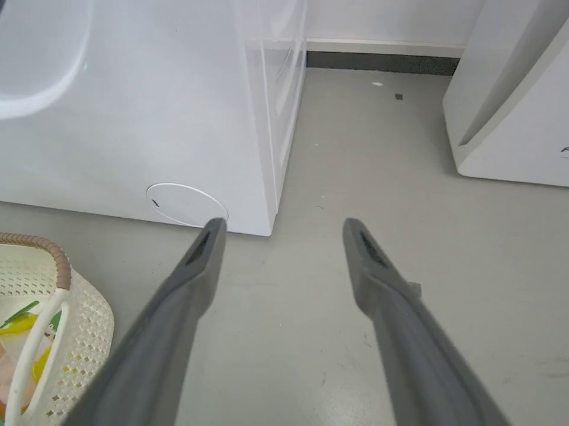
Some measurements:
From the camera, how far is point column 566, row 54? That's 30.9 centimeters.
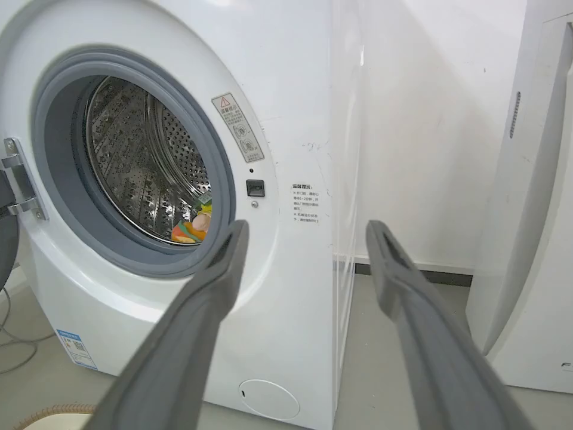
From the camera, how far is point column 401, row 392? That's 60.6 centimeters.
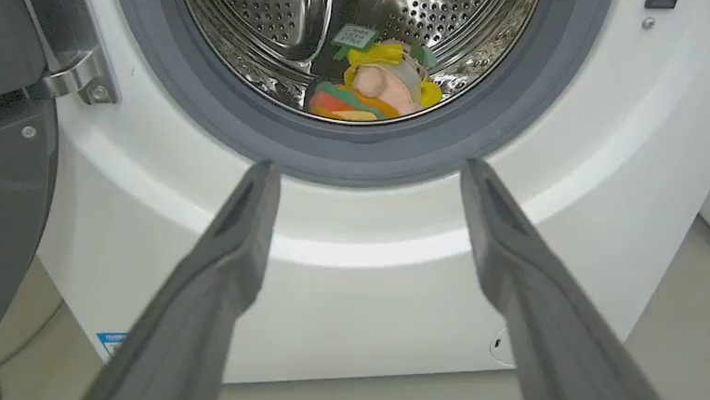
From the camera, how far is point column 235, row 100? That's 39.5 centimeters.
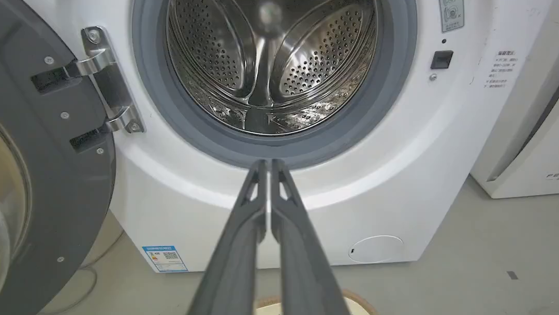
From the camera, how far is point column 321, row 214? That's 46.0 centimeters.
